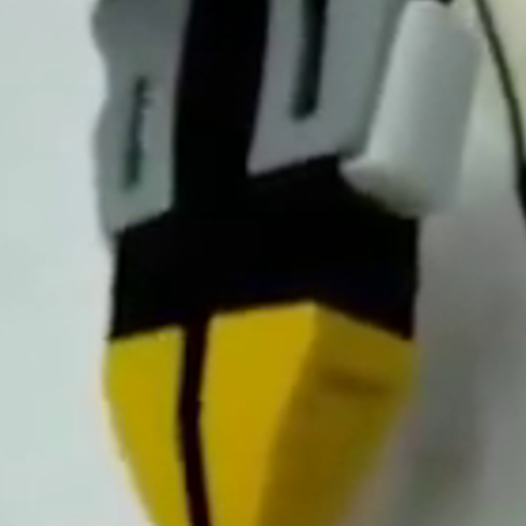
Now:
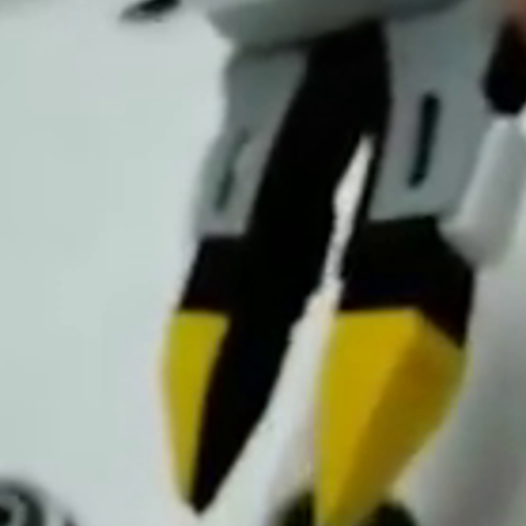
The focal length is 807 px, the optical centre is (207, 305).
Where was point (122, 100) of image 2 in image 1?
out of view
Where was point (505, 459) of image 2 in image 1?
[455, 491]
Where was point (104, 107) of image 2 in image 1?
out of view
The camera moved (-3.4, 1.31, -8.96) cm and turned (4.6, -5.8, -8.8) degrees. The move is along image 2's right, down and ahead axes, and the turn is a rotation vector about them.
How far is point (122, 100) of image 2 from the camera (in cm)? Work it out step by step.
Same point in image 1: out of view, so can't triangulate
Estimated depth ~ 52.1 cm
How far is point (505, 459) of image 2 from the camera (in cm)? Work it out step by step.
Same point in image 1: (455, 491)
Lens distortion: too large to triangulate
Estimated depth ~ 24.9 cm
